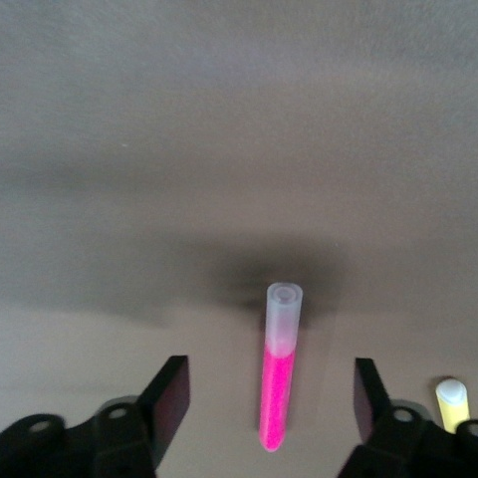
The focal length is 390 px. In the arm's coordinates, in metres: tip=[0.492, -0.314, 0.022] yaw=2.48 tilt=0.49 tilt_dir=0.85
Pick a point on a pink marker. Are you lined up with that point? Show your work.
Pink marker: pixel (278, 370)
Where the gripper would land: (273, 347)
Offset right in the image ≈ 0.001 m
Offset up in the image ≈ -0.018 m
Image right, in the arm's axes = (cos(yaw), sin(yaw)) = (cos(2.48), sin(2.48)) = (-0.789, 0.614)
Image up, in the arm's axes = (-sin(yaw), cos(yaw)) = (-0.614, -0.789)
Move = offset right · image right + offset up · image up = 0.001 · (-0.789, 0.614) + (-0.018) · (-0.614, -0.789) = (0.010, 0.015) m
Goal = tip + move = (0.492, -0.314) + (0.010, 0.015) = (0.502, -0.299) m
Distance to move = √(0.010² + 0.015²) = 0.018 m
Lined up (within 0.02 m)? 0.018 < 0.02, so yes
